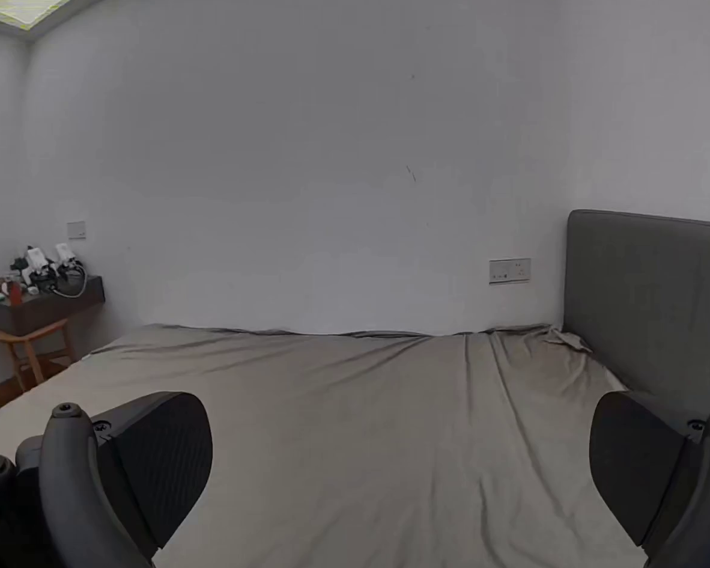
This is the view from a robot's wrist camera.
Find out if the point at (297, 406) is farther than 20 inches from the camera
yes

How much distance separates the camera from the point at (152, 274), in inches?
58.6 inches

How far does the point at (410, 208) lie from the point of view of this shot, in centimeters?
127.1 centimeters

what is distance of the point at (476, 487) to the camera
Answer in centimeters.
59.1 centimeters

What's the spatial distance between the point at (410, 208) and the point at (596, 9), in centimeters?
108.0 centimeters

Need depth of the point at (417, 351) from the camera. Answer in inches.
48.8 inches

